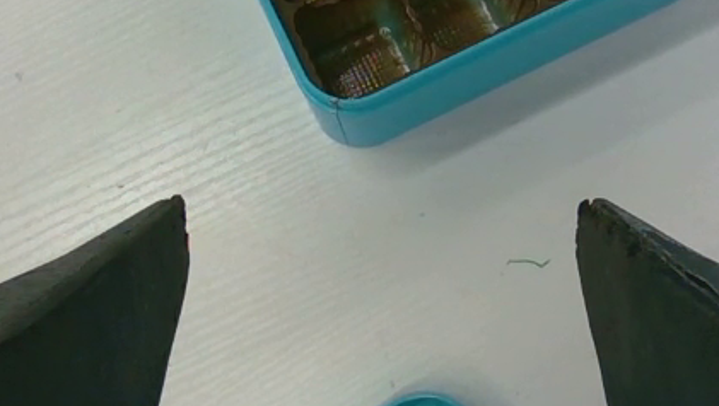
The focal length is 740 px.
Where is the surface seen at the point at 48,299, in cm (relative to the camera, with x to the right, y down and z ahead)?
(-3.9, 1.2, 9.5)

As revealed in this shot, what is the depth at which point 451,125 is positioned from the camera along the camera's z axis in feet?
1.012

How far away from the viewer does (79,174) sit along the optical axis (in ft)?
1.036

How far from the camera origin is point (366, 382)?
11.61 inches

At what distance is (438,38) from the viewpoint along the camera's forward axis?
0.307 metres

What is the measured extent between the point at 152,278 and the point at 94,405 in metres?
0.028

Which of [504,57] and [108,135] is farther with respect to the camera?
[108,135]

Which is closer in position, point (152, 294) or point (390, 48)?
point (152, 294)

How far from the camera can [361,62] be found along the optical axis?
0.310m

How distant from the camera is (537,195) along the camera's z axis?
302mm

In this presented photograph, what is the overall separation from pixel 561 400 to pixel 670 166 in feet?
0.343

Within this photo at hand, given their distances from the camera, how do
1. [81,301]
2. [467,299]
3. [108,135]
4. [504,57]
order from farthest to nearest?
1. [108,135]
2. [467,299]
3. [504,57]
4. [81,301]

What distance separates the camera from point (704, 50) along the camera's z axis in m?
0.307

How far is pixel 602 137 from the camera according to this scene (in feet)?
0.996

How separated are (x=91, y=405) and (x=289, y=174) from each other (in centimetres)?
20.8

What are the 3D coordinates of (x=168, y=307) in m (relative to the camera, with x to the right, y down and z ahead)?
(-0.035, 0.019, 0.139)

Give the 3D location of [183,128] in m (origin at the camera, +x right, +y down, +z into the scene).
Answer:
(-0.075, -0.032, 0.316)

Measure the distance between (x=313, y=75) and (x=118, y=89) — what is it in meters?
0.108

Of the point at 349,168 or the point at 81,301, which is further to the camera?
the point at 349,168

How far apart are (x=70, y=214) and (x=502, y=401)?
0.626 feet

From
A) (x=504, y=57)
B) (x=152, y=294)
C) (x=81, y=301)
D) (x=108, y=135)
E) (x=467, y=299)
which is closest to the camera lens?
(x=81, y=301)

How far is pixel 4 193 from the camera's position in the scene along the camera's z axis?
1.040 feet

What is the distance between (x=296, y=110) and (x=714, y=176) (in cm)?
17.6
